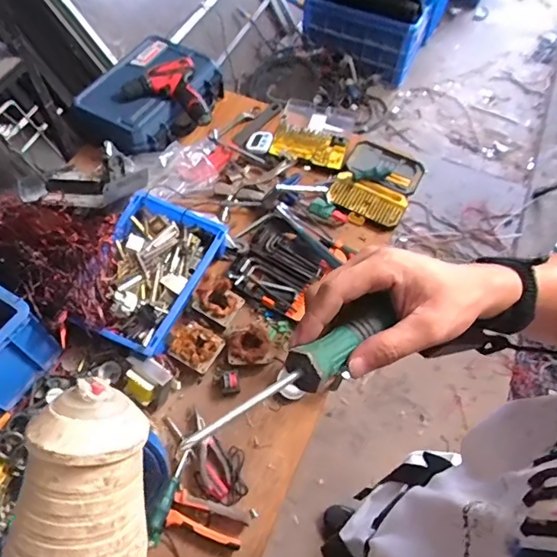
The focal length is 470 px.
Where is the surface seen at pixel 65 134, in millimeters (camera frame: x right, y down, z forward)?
(-585, -395, 1301)

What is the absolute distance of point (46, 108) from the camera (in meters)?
1.25

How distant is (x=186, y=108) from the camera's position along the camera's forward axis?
3.765ft

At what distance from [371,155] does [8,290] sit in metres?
0.91

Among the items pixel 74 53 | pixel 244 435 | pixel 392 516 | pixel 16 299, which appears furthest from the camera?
pixel 74 53

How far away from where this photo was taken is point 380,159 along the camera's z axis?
125.8cm

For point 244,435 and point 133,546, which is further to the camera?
point 244,435

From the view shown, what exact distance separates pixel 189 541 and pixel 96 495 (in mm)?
704

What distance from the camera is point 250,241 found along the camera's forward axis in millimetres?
1086

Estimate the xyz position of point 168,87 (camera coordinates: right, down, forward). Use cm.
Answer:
(-27.5, -47.7, 118.3)

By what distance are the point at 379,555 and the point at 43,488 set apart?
0.40 meters

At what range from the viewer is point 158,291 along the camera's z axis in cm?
92.5

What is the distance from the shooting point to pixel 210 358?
35.93 inches

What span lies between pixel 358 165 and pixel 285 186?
0.23m

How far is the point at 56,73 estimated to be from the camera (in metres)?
2.02

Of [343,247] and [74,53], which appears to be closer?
[343,247]

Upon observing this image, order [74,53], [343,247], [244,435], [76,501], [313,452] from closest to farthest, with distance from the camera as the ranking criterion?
[76,501] → [244,435] → [343,247] → [313,452] → [74,53]

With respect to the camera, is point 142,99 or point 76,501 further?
point 142,99

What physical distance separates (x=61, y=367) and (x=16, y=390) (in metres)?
0.09

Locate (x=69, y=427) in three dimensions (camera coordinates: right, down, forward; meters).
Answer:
(-0.082, 0.058, 0.185)

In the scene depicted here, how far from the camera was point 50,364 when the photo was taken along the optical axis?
0.91m

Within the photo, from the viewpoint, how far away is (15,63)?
3.674 feet

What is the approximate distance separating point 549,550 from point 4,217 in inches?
36.01
